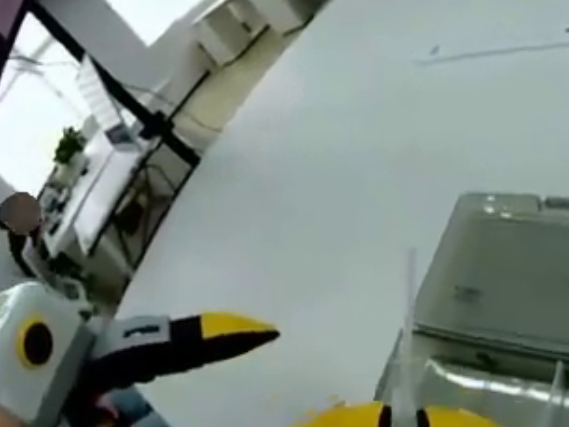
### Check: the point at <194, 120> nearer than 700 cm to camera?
yes

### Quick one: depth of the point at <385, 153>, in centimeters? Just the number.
43.3

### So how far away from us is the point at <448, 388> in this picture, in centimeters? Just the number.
23.4

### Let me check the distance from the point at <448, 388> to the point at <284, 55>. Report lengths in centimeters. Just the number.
86.9

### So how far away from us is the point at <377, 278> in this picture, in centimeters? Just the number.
33.6

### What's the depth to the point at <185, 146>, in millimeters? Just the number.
1002

